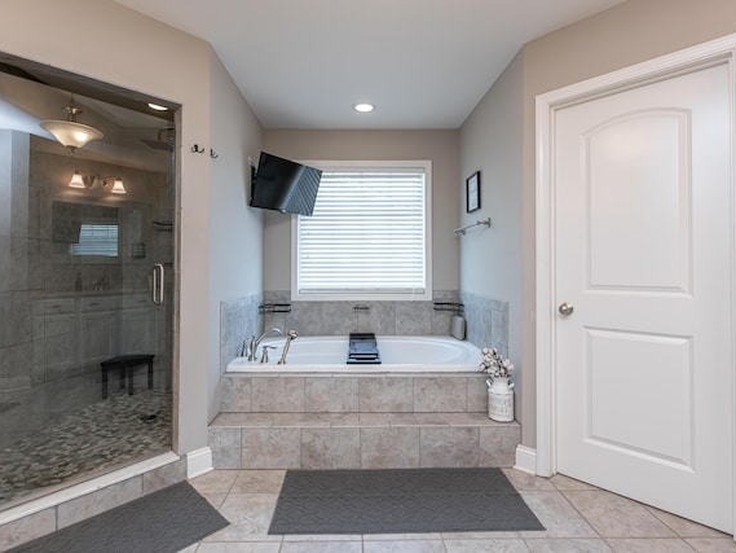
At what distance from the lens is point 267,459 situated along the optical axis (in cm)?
211

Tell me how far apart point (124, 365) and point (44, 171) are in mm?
1168

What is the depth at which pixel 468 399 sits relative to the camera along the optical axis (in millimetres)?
2326

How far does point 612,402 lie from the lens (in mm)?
1896

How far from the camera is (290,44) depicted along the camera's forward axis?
2.10 metres

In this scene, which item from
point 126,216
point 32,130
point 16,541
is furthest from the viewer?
point 126,216

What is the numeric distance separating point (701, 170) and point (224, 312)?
2561 mm

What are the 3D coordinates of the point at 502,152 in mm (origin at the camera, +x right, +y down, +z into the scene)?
(861, -798, 2397)

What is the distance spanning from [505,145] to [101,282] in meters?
2.59

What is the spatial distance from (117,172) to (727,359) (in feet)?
10.4

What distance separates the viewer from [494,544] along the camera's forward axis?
154cm

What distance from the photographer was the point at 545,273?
2026 mm

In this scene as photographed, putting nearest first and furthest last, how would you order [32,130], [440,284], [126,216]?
1. [32,130]
2. [126,216]
3. [440,284]

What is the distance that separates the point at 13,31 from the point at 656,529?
3454mm

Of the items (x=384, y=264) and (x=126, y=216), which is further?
(x=384, y=264)

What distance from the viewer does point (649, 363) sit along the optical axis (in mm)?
1791

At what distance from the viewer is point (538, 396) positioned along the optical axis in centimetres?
204

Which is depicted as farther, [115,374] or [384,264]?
[384,264]

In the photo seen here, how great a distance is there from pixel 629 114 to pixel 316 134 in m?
2.37

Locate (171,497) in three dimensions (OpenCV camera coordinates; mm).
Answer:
(-977, 1096, 1814)

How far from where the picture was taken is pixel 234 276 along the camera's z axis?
254cm

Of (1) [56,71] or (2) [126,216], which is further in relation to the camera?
(2) [126,216]

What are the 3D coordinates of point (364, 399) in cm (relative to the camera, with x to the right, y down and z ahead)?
(-3, 77, 231)
